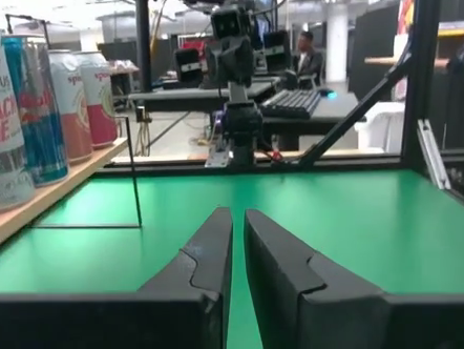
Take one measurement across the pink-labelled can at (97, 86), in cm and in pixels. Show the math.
Actual span ~ 11.7 cm
Edges: (91, 52), (107, 144)
Apparent span = sqrt((107 - 91)**2 + (144 - 52)**2) = 93 px
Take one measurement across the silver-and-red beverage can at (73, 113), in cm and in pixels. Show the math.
Actual span ~ 12.3 cm
Edges: (61, 49), (83, 159)
Apparent span = sqrt((83 - 61)**2 + (159 - 49)**2) = 112 px
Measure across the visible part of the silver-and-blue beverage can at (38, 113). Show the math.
Actual span ~ 13.2 cm
Edges: (23, 35), (52, 182)
Apparent span = sqrt((52 - 23)**2 + (182 - 35)**2) = 150 px
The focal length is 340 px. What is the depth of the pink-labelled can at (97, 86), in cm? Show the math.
Distance = focal length * actual span / apparent span = 340 * 11.7 / 93 = 42.8 cm
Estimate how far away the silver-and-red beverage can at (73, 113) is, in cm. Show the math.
Distance = focal length * actual span / apparent span = 340 * 12.3 / 112 = 37.3 cm
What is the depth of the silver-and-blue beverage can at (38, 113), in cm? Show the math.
Distance = focal length * actual span / apparent span = 340 * 13.2 / 150 = 29.9 cm
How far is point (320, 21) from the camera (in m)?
4.136
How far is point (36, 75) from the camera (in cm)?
29.5
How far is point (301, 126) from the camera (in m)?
1.034
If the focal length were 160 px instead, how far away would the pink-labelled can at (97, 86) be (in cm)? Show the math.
Distance = focal length * actual span / apparent span = 160 * 11.7 / 93 = 20.1 cm
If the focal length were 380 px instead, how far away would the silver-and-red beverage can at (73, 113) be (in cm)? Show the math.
Distance = focal length * actual span / apparent span = 380 * 12.3 / 112 = 41.7 cm
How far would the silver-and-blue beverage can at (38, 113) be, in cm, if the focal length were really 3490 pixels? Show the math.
Distance = focal length * actual span / apparent span = 3490 * 13.2 / 150 = 307.1 cm
